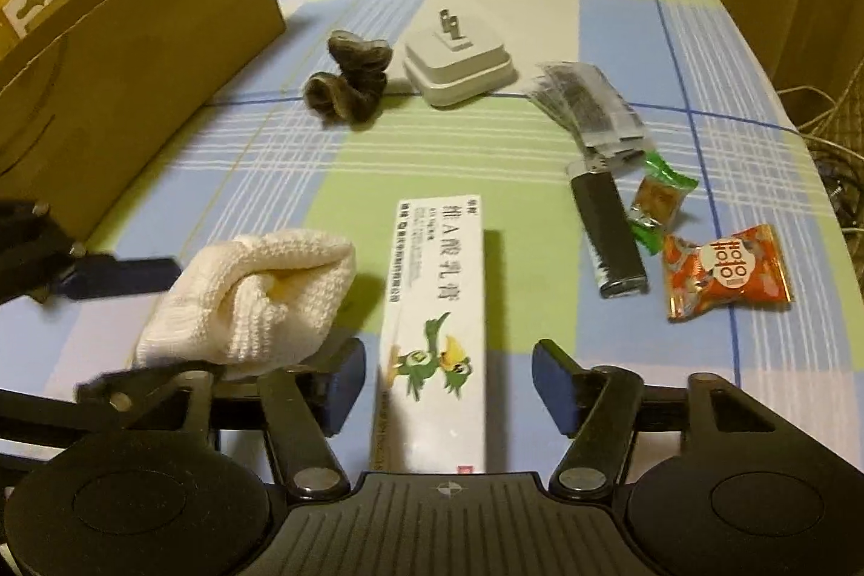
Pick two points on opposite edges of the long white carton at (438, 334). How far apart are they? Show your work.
Actual size ≈ 3.3 cm
Endpoints: (381, 334), (484, 334)
Size in the image = 484 - 381 = 103 px
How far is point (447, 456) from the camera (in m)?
0.113
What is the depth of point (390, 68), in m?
0.324
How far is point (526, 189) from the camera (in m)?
0.238
